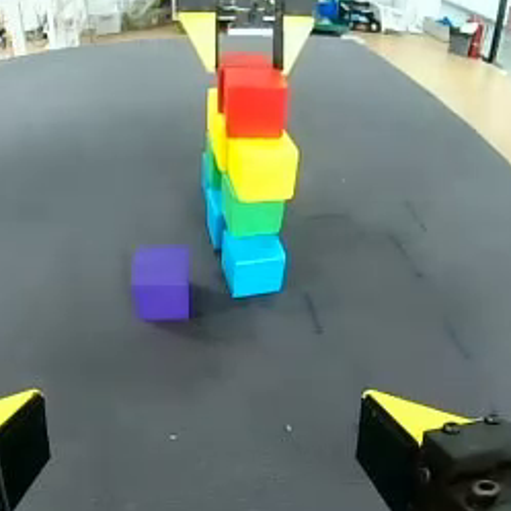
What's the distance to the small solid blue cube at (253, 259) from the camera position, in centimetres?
24.1 centimetres
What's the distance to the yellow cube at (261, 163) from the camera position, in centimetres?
21.6 centimetres
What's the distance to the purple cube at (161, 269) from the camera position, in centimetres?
23.2 centimetres
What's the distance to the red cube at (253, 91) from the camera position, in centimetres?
20.5 centimetres
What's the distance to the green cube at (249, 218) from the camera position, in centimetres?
24.1 centimetres
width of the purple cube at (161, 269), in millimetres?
30 millimetres
